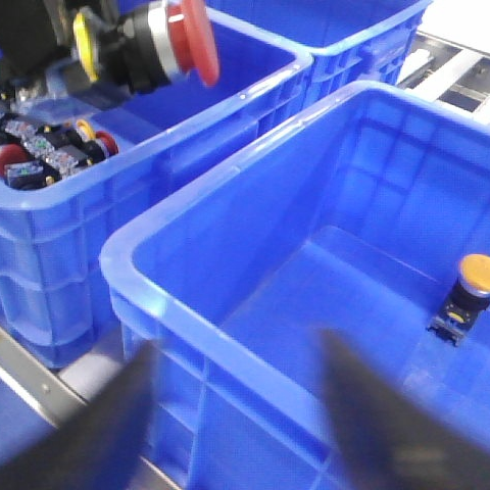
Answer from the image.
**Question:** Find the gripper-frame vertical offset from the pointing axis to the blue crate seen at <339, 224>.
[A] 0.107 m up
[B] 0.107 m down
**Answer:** [B]

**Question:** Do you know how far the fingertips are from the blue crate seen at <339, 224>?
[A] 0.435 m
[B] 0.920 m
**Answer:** [A]

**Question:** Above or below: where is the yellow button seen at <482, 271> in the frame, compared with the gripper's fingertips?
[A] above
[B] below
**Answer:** [A]

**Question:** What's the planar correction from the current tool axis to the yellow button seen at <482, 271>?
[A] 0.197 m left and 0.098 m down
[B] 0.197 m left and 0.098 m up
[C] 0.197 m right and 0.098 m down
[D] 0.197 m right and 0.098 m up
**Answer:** [C]

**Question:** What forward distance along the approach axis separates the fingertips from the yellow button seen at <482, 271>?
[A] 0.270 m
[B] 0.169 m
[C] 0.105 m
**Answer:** [A]

